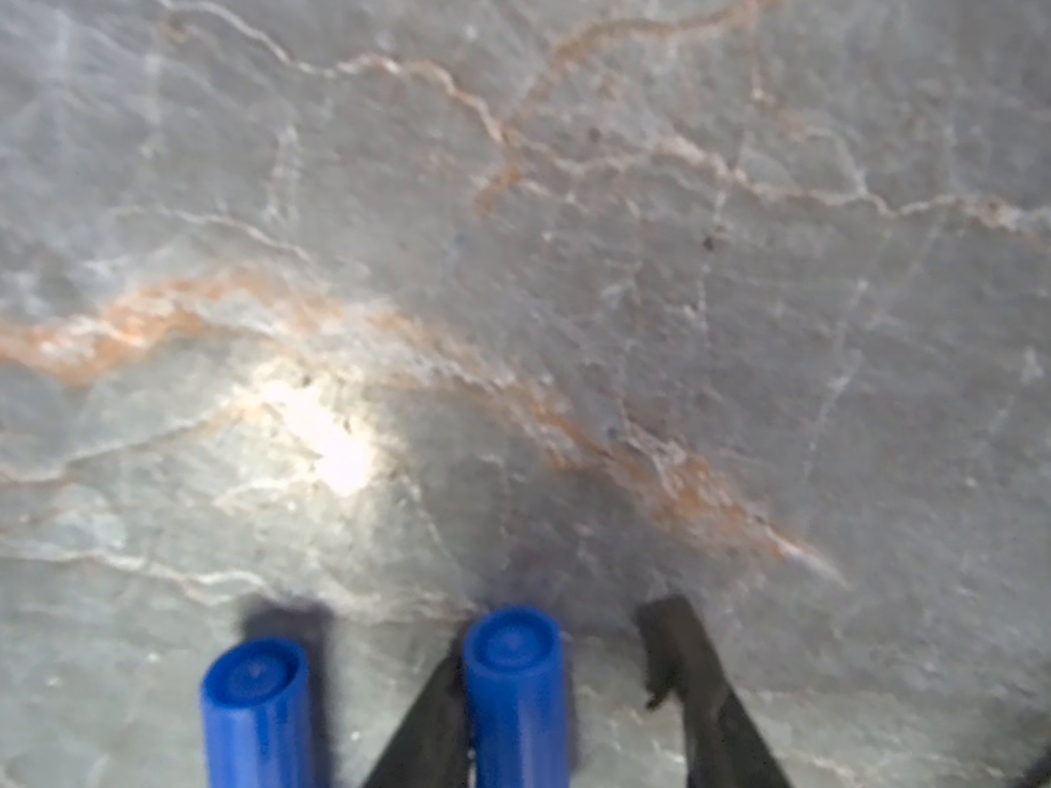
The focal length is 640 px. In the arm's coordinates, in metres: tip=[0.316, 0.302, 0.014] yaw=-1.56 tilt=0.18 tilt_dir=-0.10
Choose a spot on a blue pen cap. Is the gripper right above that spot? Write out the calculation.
Blue pen cap: at (519, 753)
Going straight down, the gripper lands at: (568, 693)
Offset right in the picture ~ -0.006 m
Offset up in the picture ~ 0.003 m
Picture right, in the arm's axes = (cos(yaw), sin(yaw)) = (cos(-1.56), sin(-1.56)) = (0.011, -1.000)
Picture up, in the arm's axes = (-sin(yaw), cos(yaw)) = (1.000, 0.011)
Move = offset right * picture right + offset up * picture up = -0.006 * (0.011, -1.000) + 0.003 * (1.000, 0.011) = (0.003, 0.006) m
New position = tip + move = (0.316, 0.302) + (0.003, 0.006) = (0.319, 0.308) m
Distance to move = sqrt(0.003**2 + 0.006**2) = 0.007 m
Lined up (within 0.02 m)? 0.007 < 0.02, so yes
